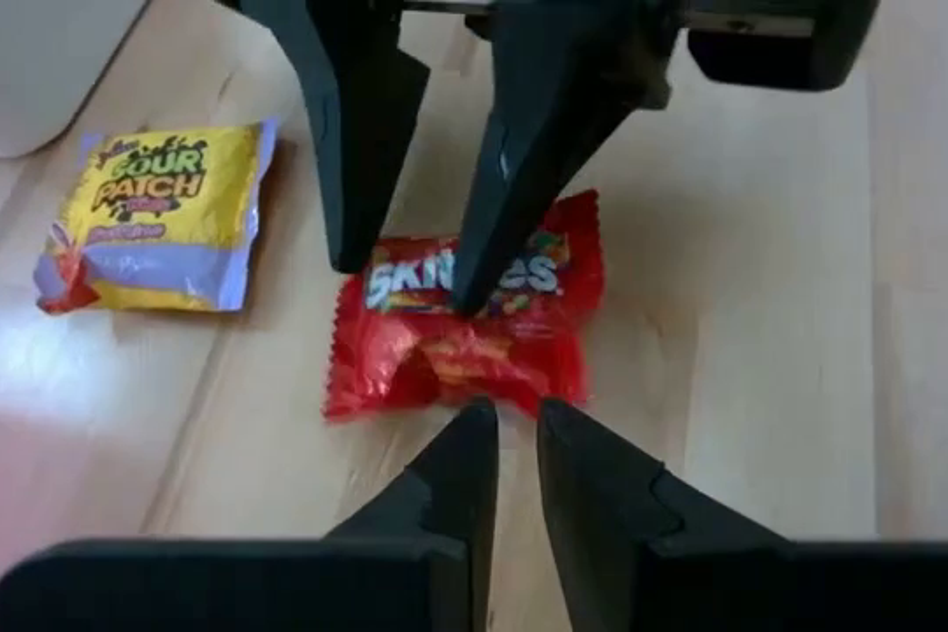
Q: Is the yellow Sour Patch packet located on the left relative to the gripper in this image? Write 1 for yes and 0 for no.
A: 1
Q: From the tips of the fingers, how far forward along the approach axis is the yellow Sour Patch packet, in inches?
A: About 3.5 in.
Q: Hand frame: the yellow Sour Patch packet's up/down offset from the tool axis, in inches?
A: Estimate: 1.0 in up.
